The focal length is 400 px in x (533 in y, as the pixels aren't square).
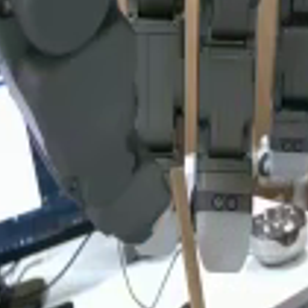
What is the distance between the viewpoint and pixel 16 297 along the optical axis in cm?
86.3

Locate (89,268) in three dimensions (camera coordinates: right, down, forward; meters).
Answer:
(-0.138, 0.189, 0.915)

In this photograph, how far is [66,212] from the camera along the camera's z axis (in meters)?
0.837

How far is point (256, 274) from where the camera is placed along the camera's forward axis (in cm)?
66.2

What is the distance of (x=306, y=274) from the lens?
0.610 metres

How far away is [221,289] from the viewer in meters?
0.659

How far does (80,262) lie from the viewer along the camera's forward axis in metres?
0.967

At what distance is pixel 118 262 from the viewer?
2.945 ft

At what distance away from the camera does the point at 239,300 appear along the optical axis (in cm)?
60.7

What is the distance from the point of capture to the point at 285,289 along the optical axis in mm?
595
